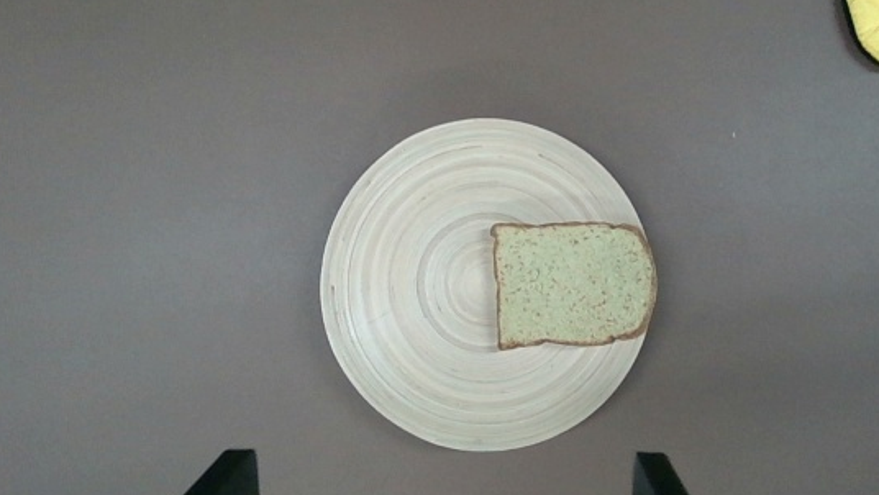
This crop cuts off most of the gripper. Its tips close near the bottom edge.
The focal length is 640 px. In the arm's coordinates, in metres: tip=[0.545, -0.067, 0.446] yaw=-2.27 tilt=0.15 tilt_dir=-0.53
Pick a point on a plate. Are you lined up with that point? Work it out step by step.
Plate: at (417, 325)
Going straight down, the gripper lands at: (489, 344)
Offset right in the image ≈ -0.068 m
Offset up in the image ≈ 0.019 m
Image right, in the arm's axes = (cos(yaw), sin(yaw)) = (cos(-2.27), sin(-2.27)) = (-0.644, -0.765)
Image up, in the arm's axes = (-sin(yaw), cos(yaw)) = (0.765, -0.644)
Move = offset right × image right + offset up × image up = -0.068 × (-0.644, -0.765) + 0.019 × (0.765, -0.644) = (0.058, 0.040) m
Goal = tip + move = (0.545, -0.067) + (0.058, 0.040) = (0.603, -0.027) m
Length of the move = √(0.058² + 0.040²) = 0.070 m
Lined up (within 0.02 m)? 0.070 ≥ 0.02, so no
